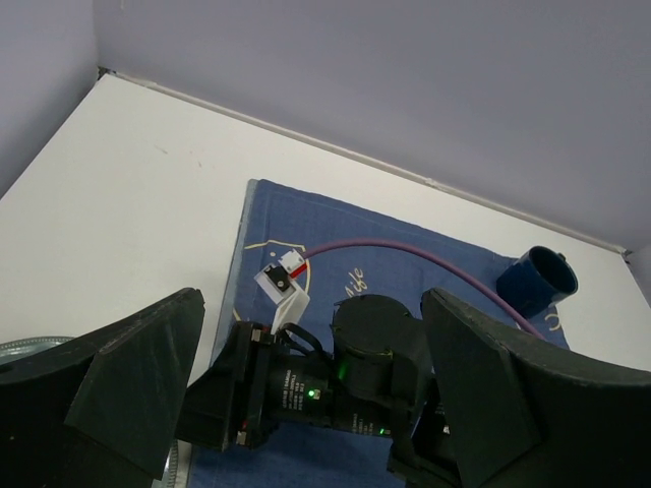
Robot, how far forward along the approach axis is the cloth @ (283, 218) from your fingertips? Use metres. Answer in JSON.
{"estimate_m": 0.306}
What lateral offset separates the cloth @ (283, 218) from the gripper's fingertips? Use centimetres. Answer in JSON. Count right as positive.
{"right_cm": -5.6}
